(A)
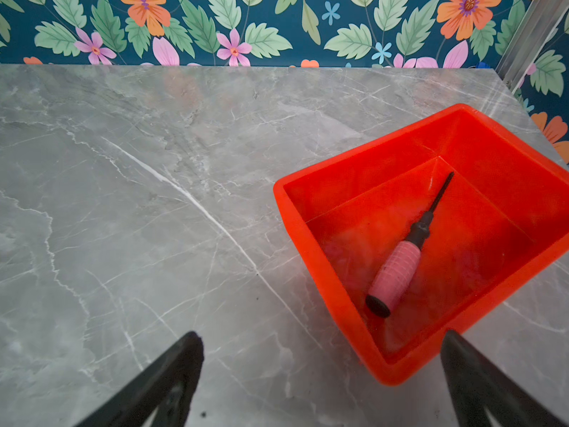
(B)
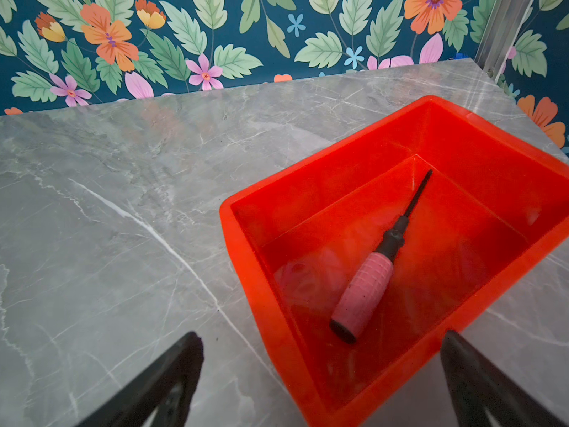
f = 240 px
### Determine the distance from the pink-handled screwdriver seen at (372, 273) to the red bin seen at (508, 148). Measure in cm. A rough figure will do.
12

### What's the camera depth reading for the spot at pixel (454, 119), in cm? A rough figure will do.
17

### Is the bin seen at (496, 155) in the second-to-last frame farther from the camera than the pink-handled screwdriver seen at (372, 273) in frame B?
Yes

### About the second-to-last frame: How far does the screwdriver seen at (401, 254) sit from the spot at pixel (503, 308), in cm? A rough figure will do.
8

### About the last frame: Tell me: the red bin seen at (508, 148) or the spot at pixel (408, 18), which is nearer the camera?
red bin seen at (508, 148)

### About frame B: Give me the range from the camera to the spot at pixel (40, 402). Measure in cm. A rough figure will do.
17

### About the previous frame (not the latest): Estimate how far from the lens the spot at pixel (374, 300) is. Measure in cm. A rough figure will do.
16

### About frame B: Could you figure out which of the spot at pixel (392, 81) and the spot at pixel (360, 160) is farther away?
spot at pixel (392, 81)

